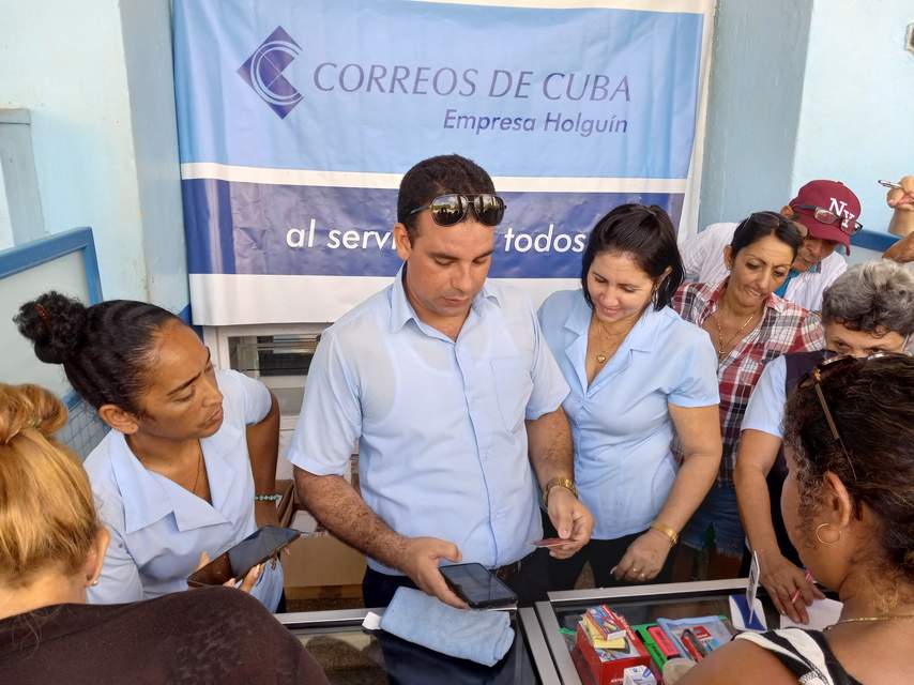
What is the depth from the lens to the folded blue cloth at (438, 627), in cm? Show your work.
Edge pixels: (383, 611), (512, 643)
Real size parallel to the image plane: about 25.2 cm
Apparent size = sqrt((512 - 383)^2 + (643 - 611)^2) = 133 px
Focal length: about 660 px
Distance = focal length * real size / apparent size = 660 * 25.2 / 133 = 125.1 cm
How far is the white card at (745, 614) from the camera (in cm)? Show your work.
Edge pixels: (729, 613), (765, 613)
Real size parallel to the image plane: about 7.4 cm
Apparent size = 765 - 729 = 36 px
Distance = focal length * real size / apparent size = 660 * 7.4 / 36 = 135.7 cm
